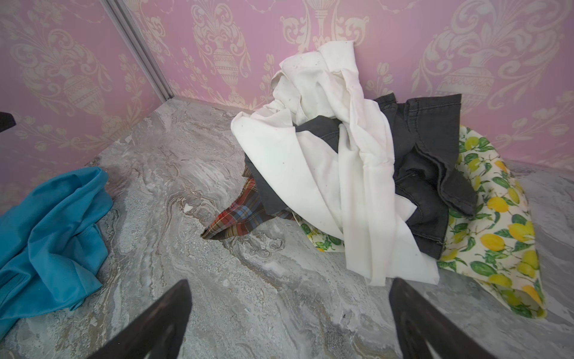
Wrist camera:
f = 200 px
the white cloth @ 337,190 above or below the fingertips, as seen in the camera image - above
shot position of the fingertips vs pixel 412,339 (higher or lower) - higher
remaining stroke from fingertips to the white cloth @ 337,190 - 7.0 inches
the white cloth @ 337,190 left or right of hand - right
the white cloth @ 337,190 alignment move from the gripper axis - right 2.8 inches, down 2.2 inches
